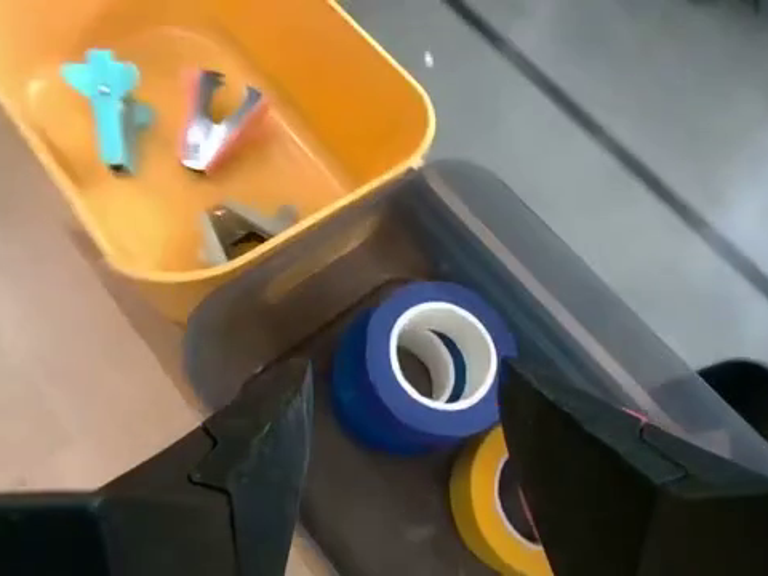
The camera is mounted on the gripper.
For the fingers to point straight at the orange bin at x=320, y=96, how much horizontal and vertical travel is needed?
3.4 centimetres to the left, 5.4 centimetres up
how far is the dark blue tape roll at x=420, y=367 off the gripper centerline, left or right?
1.5 centimetres to the right
need to line up on the yellow tape roll at x=496, y=512, how much each way
3.9 centimetres to the right, 9.4 centimetres down
Forward distance along the gripper's pointing direction, fingertips to the orange bin at x=320, y=96?
19.3 centimetres
